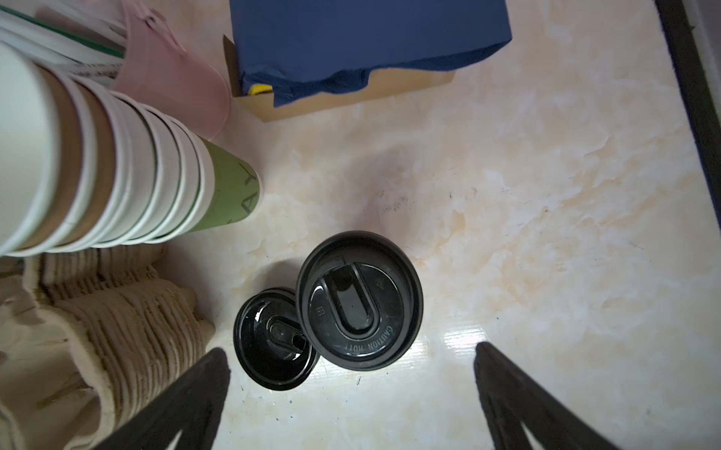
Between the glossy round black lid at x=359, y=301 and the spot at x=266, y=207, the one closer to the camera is the glossy round black lid at x=359, y=301.
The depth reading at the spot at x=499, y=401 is 8.3cm.
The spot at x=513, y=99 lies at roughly 24.6cm from the camera.
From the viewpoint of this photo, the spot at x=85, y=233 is 12.5cm away.
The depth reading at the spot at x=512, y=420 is 7.9cm.
